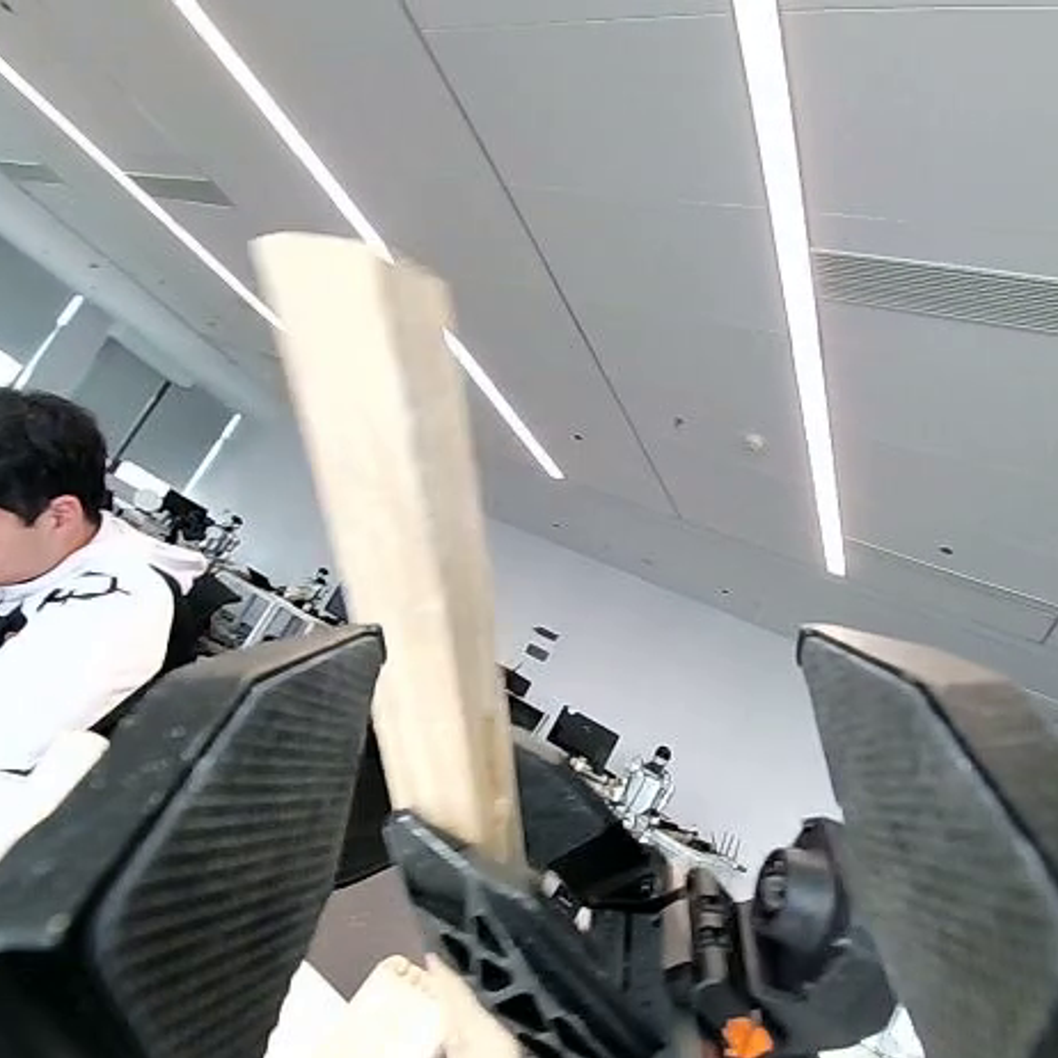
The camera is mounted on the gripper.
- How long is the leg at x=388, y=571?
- Estimated 4.9 in.
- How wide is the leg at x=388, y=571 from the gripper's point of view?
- Something like 1.2 in.
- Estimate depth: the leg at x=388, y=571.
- 5.3 in, roughly.
